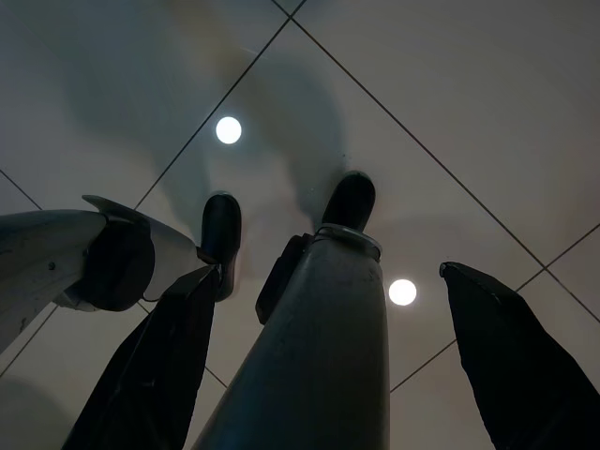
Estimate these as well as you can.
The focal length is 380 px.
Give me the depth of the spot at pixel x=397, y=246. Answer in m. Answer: 0.644m
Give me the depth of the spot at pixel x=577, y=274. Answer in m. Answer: 0.611m
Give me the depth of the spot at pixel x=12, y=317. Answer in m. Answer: 0.212m
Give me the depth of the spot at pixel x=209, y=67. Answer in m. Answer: 0.634m
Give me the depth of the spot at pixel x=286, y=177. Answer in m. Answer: 0.652m
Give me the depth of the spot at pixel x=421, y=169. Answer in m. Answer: 0.616m
